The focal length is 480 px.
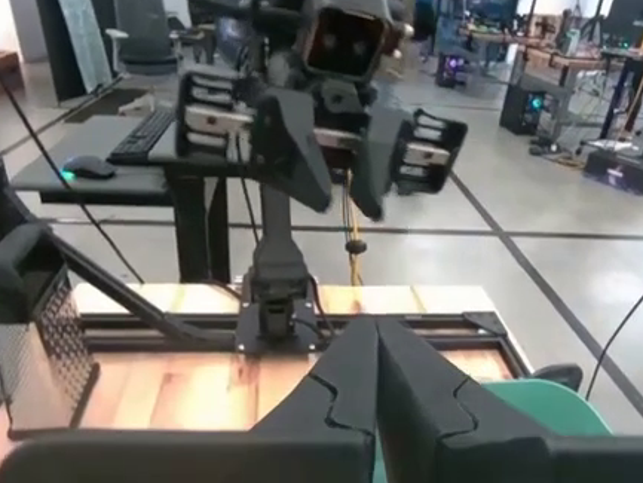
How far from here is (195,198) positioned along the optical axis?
1.153 metres

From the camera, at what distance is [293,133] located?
265mm

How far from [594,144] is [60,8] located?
4.994m

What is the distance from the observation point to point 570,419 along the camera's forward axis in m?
0.532

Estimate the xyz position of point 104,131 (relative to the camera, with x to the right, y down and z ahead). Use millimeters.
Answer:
(-620, -314, 1394)

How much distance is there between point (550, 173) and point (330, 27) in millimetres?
4405

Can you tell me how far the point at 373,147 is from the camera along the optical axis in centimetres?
27.8

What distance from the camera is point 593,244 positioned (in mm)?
3036

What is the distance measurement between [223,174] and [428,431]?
110.9 cm

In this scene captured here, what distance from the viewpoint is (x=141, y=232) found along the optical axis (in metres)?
2.840

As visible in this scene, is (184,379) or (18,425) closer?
(18,425)

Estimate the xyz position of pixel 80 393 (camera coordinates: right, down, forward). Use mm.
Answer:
(-320, 202, 640)

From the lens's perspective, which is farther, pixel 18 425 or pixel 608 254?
pixel 608 254

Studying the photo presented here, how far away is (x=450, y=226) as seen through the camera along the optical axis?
3.154 m

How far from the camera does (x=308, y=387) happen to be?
0.231 ft

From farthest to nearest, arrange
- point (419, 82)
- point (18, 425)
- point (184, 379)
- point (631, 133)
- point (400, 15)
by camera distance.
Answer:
point (419, 82), point (631, 133), point (184, 379), point (18, 425), point (400, 15)

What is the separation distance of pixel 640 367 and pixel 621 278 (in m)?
0.806

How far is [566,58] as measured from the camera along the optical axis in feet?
15.337

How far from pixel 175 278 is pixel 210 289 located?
1.655m

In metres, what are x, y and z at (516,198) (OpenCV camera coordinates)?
(1.489, -0.328, 3.639)

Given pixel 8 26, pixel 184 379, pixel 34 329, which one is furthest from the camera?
pixel 8 26

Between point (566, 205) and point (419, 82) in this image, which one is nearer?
point (566, 205)

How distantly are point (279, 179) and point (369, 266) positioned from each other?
243.3 centimetres
